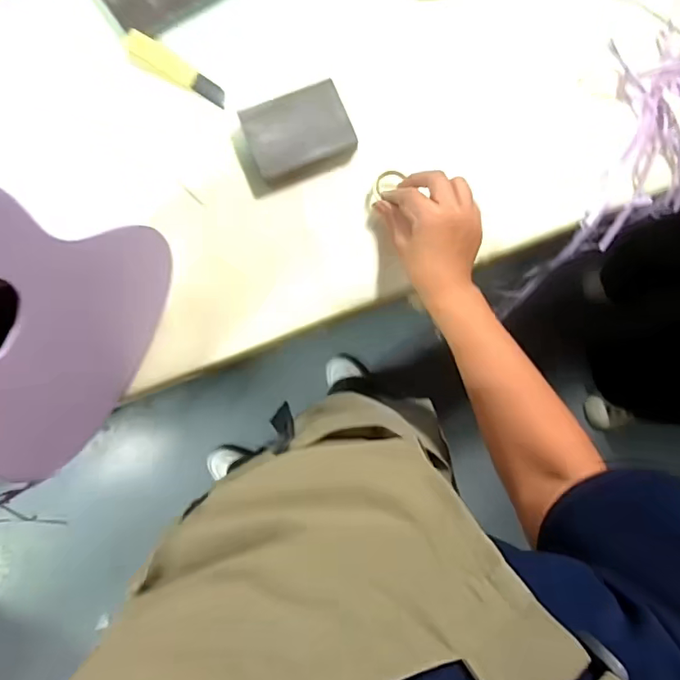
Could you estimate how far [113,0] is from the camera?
0.482 metres

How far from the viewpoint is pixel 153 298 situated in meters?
0.462

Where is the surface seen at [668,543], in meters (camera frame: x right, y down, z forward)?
(0.153, 0.094, 0.233)

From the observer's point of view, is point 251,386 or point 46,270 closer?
point 46,270

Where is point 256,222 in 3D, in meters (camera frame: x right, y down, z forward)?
(-0.077, -0.115, 0.502)

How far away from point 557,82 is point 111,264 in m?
0.486

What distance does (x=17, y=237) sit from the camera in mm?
306

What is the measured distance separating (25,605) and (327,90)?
131.4 cm

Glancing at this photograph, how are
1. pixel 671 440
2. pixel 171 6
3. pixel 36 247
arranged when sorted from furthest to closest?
1. pixel 671 440
2. pixel 171 6
3. pixel 36 247

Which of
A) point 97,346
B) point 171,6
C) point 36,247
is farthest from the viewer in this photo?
point 171,6

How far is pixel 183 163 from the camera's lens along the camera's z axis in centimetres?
49.6

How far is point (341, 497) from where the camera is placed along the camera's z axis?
254 millimetres

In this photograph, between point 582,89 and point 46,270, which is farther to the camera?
point 582,89

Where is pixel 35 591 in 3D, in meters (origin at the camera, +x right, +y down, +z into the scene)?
(-0.667, 0.552, 1.264)

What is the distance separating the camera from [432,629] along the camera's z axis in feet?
0.566

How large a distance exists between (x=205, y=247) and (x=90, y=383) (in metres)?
0.154

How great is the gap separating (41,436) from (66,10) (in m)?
0.389

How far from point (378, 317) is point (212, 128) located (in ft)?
2.483

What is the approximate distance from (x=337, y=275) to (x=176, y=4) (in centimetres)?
29.8

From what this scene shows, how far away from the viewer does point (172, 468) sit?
1294mm

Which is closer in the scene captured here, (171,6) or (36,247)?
(36,247)

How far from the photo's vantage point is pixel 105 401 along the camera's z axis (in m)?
0.453

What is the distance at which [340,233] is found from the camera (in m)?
0.500
